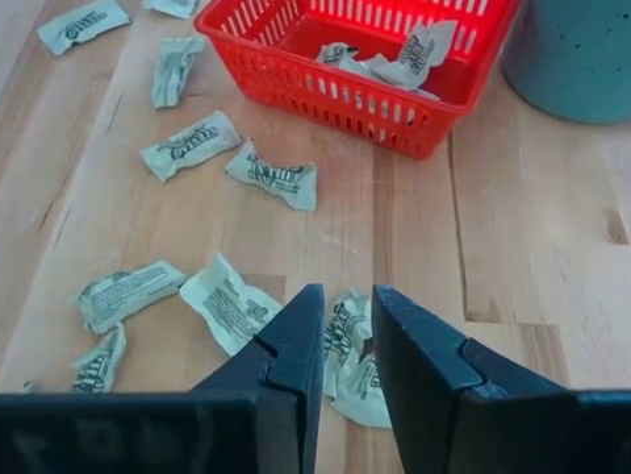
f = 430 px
| the spot at 296,236/the spot at 367,21 farther from lens | The spot at 367,21 |
| the spot at 552,335 range from camera | 20 cm |
| the spot at 343,425 distance from lens | 19 cm |
| spatial distance the spot at 521,188 to the spot at 343,425 | 16 cm |
